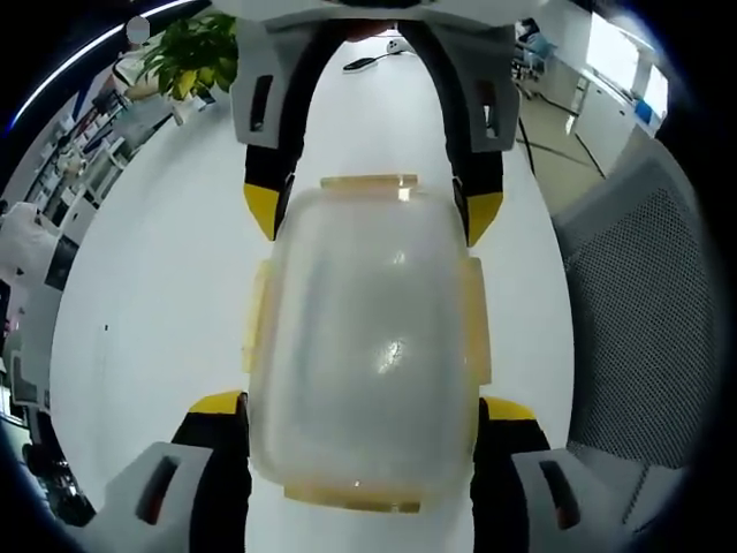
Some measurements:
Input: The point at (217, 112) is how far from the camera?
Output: Estimated at 444 millimetres.
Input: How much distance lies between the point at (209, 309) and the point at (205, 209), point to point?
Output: Approximately 151 millimetres.
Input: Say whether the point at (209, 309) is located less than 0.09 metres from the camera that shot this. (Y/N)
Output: N
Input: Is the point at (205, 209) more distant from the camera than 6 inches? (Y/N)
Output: Y
